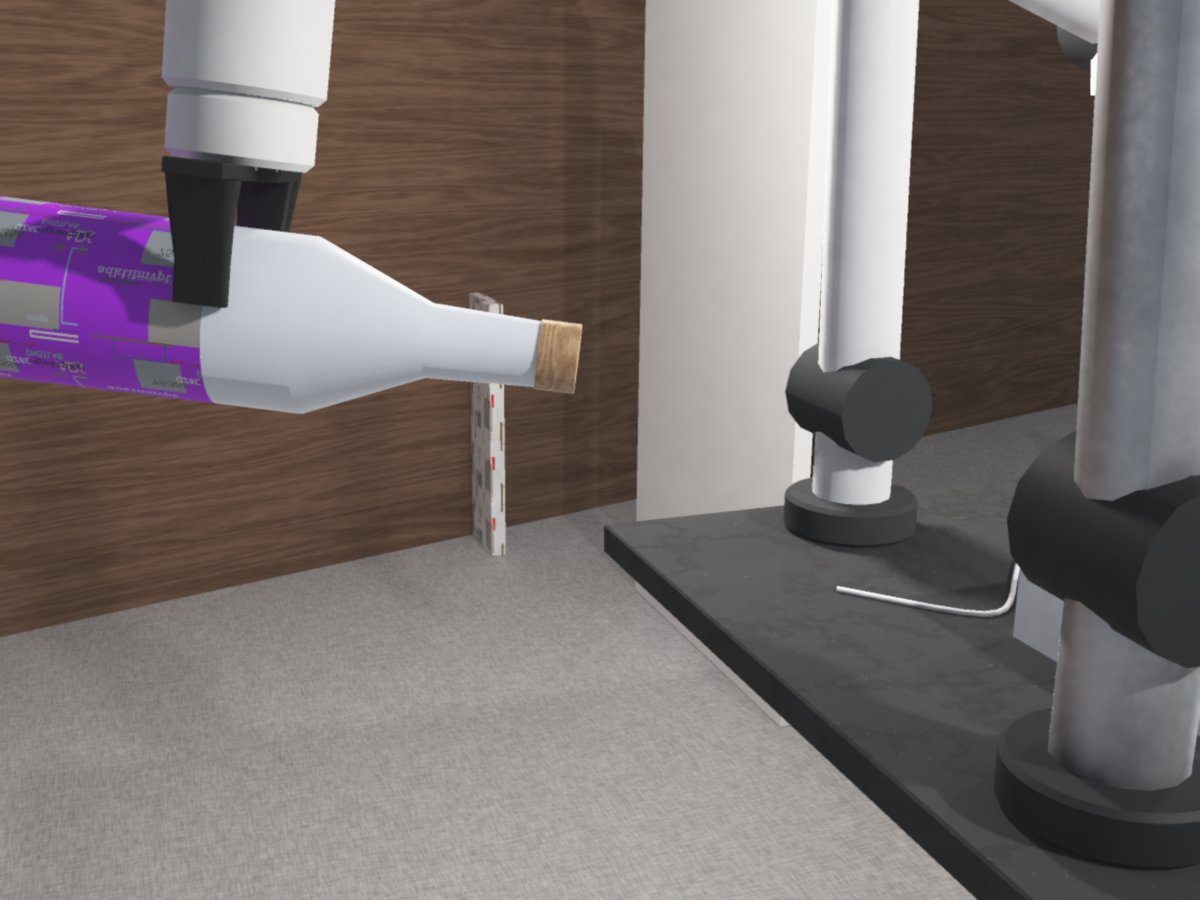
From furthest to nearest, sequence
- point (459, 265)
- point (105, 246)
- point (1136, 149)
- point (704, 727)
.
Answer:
point (459, 265), point (704, 727), point (1136, 149), point (105, 246)

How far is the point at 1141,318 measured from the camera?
69.2 cm

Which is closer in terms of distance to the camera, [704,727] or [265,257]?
[265,257]

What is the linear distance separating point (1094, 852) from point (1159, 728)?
78mm

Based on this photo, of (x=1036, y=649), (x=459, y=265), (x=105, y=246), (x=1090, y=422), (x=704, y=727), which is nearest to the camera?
(x=105, y=246)

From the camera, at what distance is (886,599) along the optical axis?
112.1 cm

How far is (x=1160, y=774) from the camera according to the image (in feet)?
2.487

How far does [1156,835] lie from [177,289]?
23.05 inches

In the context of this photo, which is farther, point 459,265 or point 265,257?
point 459,265

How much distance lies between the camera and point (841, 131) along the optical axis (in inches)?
46.63

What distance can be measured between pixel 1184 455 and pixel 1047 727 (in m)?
0.215

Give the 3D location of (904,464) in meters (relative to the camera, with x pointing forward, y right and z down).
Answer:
(4.799, 1.094, 0.052)

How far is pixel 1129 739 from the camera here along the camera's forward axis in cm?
75.3

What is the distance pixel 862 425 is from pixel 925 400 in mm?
69

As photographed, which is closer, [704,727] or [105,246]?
[105,246]

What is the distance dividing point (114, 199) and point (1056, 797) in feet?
9.589

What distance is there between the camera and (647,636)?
3.301m

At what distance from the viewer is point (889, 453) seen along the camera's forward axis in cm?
124.0

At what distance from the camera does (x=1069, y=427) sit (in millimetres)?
5335

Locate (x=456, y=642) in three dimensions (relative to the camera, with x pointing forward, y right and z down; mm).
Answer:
(3255, -350, 469)

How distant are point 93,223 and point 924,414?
86.5 cm

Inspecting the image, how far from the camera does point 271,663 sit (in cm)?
312.8

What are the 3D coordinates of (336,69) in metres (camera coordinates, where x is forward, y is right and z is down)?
(3.440, -0.679, -0.980)
